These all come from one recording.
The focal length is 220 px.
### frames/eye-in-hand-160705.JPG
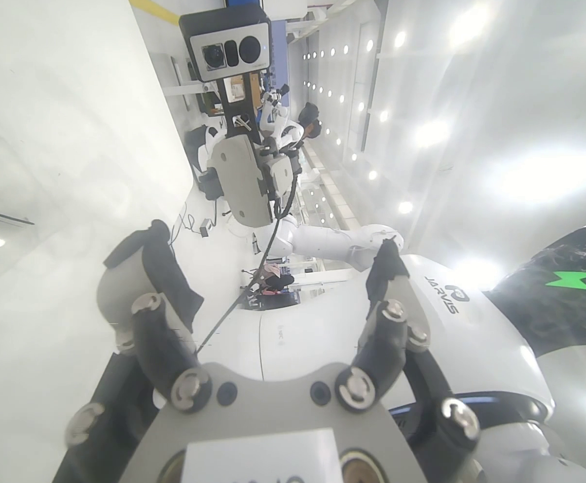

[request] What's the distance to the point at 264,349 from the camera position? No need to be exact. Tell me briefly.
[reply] 348 millimetres or so.
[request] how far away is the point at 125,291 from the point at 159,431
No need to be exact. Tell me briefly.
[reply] I'd say 48 millimetres.
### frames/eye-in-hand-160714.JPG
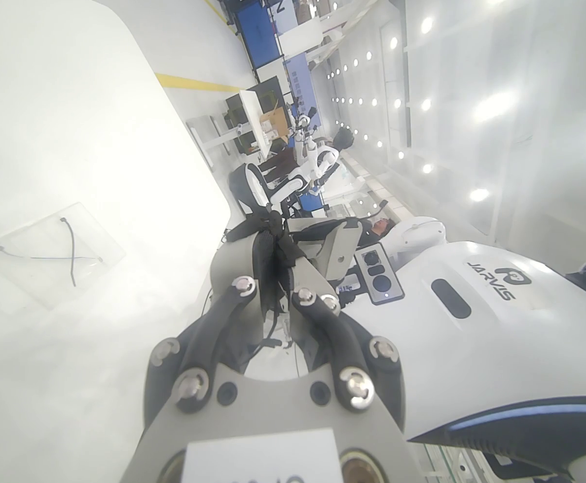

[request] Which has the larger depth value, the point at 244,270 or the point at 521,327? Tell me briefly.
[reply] The point at 521,327 is more distant.
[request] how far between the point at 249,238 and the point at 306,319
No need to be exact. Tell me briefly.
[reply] ~54 millimetres
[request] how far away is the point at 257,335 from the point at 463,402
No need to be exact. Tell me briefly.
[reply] Straight line: 324 millimetres.
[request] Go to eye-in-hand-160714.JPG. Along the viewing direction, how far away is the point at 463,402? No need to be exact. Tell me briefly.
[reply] Roughly 279 millimetres.
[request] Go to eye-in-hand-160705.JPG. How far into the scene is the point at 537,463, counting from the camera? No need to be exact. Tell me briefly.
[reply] About 231 millimetres from the camera.
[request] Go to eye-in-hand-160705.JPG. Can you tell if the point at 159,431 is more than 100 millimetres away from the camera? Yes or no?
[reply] no
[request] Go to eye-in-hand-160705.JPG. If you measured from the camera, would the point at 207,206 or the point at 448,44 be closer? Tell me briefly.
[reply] The point at 207,206 is closest.
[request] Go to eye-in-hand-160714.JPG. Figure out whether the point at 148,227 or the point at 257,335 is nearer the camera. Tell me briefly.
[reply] The point at 257,335 is closest.
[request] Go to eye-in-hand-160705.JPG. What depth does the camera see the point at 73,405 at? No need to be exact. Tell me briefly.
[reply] The point at 73,405 sits about 226 millimetres away.
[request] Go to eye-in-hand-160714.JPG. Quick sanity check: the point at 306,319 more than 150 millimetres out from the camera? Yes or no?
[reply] no
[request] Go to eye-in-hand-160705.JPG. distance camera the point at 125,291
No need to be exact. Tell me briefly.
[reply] The depth is 79 millimetres.
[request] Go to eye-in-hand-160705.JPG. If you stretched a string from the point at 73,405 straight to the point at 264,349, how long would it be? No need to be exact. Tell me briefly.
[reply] ~230 millimetres
